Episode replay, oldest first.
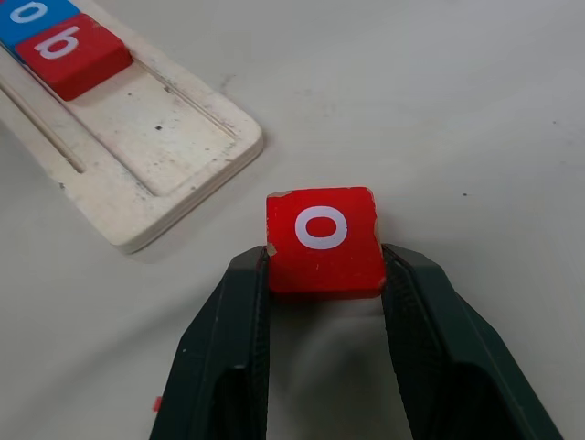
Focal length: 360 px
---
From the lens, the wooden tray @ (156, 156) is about 12cm away.
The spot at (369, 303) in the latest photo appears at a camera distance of 10cm.
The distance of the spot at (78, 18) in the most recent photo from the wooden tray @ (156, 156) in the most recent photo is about 8cm.
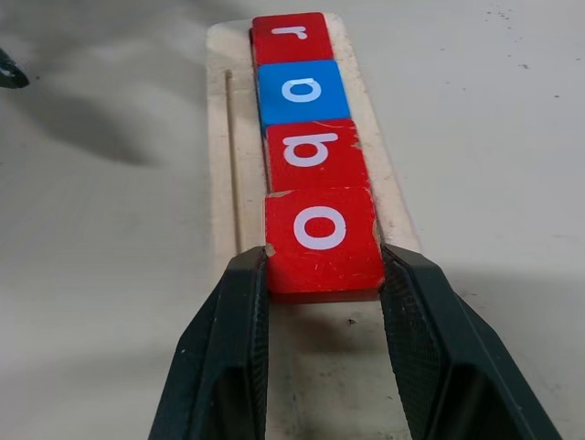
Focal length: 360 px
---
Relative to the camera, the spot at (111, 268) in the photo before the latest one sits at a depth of 10cm.
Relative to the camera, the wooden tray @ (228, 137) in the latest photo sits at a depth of 13cm.
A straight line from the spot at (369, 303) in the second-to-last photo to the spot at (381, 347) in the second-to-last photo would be 1cm long.
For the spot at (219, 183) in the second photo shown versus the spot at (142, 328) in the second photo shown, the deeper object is the spot at (219, 183) in the second photo shown.
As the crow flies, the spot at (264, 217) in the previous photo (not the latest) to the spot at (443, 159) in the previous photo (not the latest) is 6cm.
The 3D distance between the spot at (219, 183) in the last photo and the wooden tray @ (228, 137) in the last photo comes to 2cm.
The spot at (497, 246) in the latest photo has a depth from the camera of 11cm.
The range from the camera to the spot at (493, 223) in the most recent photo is 11cm.
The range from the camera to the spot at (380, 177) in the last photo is 12cm.
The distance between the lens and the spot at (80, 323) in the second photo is 10cm.
